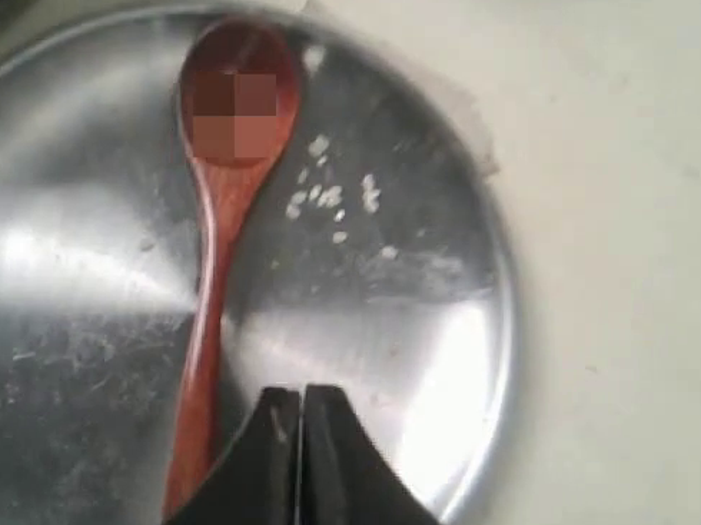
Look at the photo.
Camera-to-steel plate at <26, 349> range in metres? Number only.
0.21
Verify: point <439, 408> has smaller depth from the camera than point <678, 35>. Yes or no?
Yes
What's the camera depth reading for the spoon at <213, 221> in metres? Number only.
0.23
For point <285, 37> and point <229, 507>, which is farther from the camera?
point <285, 37>
what depth is point <6, 87> at
Answer in metres. Number only.
0.22
